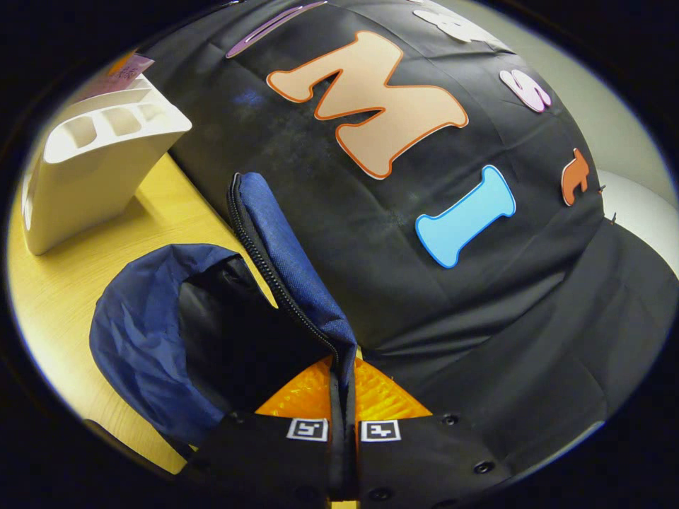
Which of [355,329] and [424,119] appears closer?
[424,119]

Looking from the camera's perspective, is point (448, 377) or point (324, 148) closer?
point (324, 148)

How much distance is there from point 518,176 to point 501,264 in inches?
11.32

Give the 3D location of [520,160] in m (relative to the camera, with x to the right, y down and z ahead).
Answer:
(0.479, -0.292, 0.410)

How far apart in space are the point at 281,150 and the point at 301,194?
0.400 ft

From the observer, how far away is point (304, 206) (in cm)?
48.0

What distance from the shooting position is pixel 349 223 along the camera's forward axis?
492 mm

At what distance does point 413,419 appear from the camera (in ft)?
0.194

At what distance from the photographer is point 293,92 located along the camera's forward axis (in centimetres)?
36.3

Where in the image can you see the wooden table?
(78, 268)

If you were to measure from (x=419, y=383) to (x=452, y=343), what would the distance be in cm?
22.4

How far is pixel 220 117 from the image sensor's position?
15.43 inches

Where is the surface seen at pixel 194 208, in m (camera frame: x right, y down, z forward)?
(-0.323, -0.118, 0.423)

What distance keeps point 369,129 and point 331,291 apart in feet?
1.441

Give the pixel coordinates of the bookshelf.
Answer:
[92, 170]

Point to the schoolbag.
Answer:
(141, 331)

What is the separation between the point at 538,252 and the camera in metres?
0.514

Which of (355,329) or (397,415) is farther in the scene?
(355,329)

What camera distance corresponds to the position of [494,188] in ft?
1.467

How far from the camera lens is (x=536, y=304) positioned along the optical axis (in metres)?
0.569
